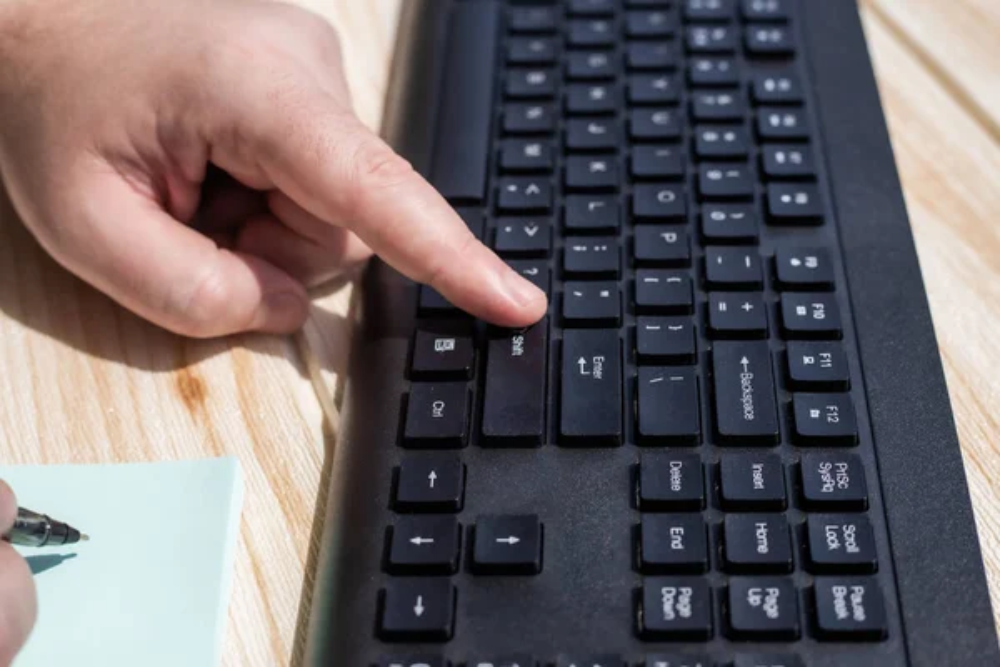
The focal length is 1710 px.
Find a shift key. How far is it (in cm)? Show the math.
Pixel: (515, 387)
Endpoints: (510, 446), (522, 329)
Span in pixels = sqrt((522 - 510)^2 + (446 - 329)^2) = 118 px
True span ≈ 2.9 cm
Distance = focal length * true span / span in pixels = 1710 * 2.9 / 118 = 42.0 cm
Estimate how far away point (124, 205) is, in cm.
45.5
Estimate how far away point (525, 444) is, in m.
0.411
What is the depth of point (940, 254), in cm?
48.4
